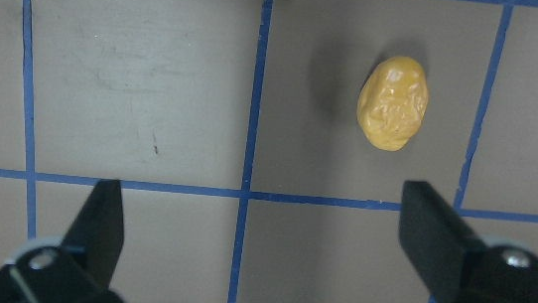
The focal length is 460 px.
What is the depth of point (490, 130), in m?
0.488
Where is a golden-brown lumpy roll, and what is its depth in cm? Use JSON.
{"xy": [391, 102], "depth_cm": 44.1}
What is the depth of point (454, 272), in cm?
11.2
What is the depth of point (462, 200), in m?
0.503
